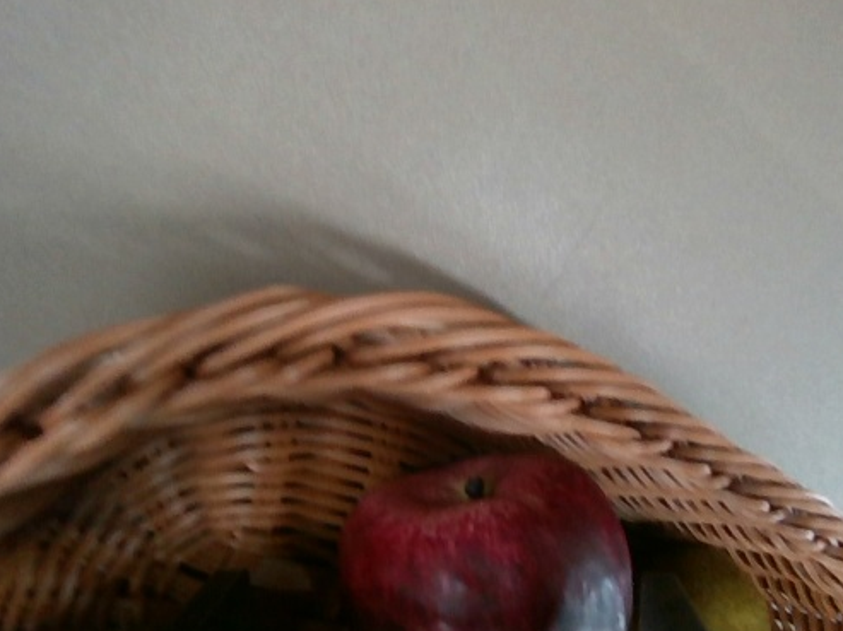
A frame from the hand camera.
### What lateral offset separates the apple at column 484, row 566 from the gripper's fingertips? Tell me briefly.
I'd say 0.01 metres to the right.

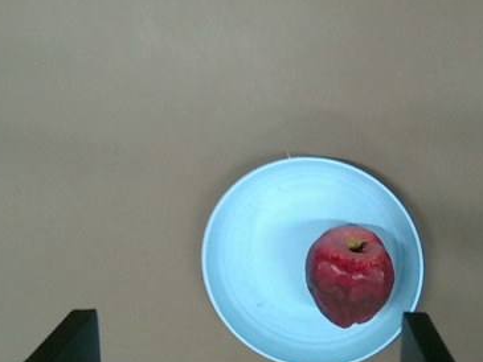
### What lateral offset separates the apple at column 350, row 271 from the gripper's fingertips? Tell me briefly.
I'd say 0.06 metres to the right.

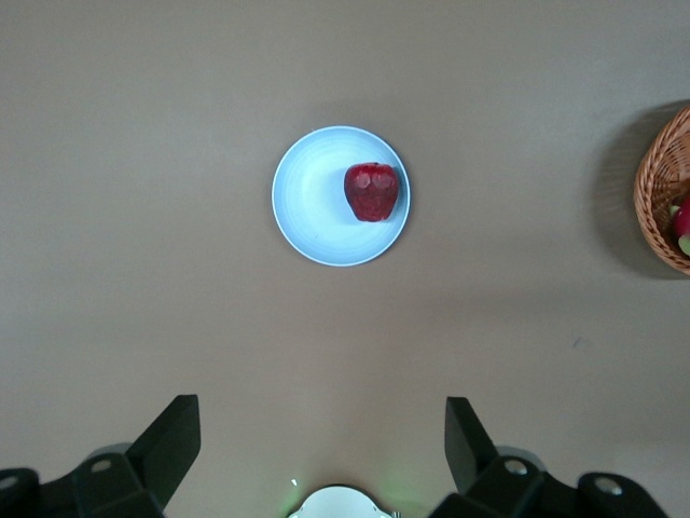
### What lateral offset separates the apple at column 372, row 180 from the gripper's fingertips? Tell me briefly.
I'd say 0.04 metres to the right.

